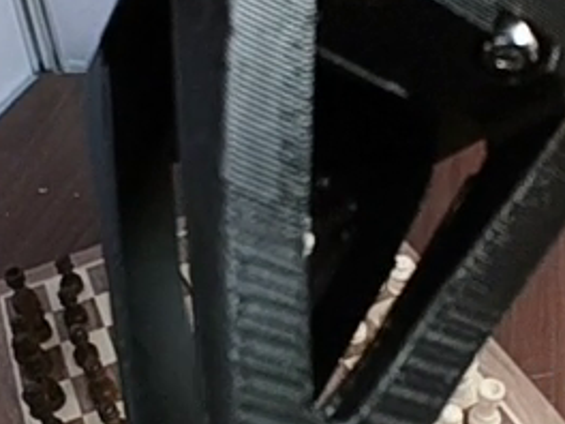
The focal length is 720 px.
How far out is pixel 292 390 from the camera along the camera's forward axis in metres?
0.072

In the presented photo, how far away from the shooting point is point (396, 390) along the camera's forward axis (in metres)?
0.078

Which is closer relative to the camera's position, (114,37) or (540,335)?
(114,37)

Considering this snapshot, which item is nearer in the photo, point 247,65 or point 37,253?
point 247,65

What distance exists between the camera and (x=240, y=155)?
70 millimetres

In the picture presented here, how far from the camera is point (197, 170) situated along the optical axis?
0.074m

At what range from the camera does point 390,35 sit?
85 mm

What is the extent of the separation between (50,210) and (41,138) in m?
0.131

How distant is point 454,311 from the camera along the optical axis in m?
0.082

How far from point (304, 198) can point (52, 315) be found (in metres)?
0.409

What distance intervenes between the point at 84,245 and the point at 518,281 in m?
0.492

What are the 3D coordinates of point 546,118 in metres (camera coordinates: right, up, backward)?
(0.035, 0.012, -0.090)

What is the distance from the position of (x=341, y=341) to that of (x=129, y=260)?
0.124 feet

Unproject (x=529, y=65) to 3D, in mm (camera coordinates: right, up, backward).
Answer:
(31, 19, -86)

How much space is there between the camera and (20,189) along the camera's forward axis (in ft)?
2.014

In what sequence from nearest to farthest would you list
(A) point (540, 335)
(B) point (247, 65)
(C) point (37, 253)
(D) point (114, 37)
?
(B) point (247, 65), (D) point (114, 37), (A) point (540, 335), (C) point (37, 253)

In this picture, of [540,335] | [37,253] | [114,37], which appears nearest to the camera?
[114,37]

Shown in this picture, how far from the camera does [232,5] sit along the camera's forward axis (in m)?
0.070

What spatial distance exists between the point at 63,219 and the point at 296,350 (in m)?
0.528

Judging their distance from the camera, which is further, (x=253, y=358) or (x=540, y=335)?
(x=540, y=335)

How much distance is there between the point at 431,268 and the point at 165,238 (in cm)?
4.4

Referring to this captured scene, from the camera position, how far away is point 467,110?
9.5cm

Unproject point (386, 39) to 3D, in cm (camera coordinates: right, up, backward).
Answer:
(1.3, 2.1, -8.6)
